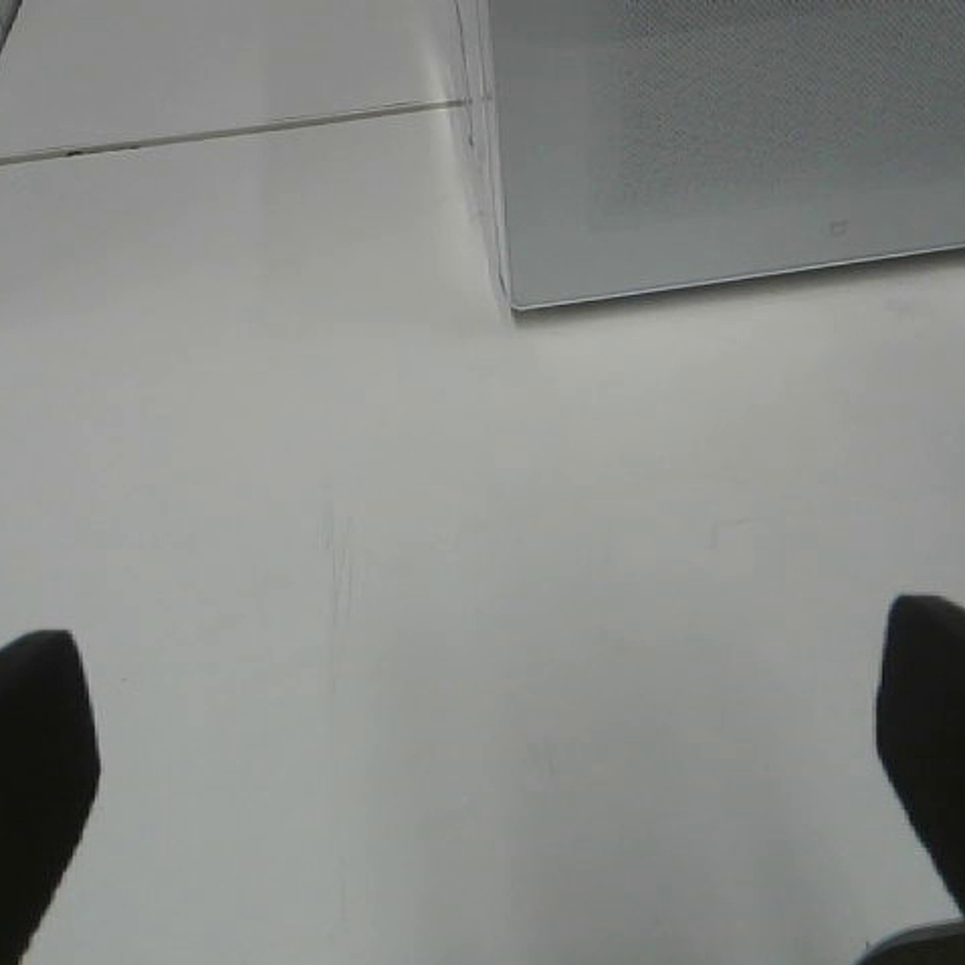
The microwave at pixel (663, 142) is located 387 mm from the end effector's fingertips.
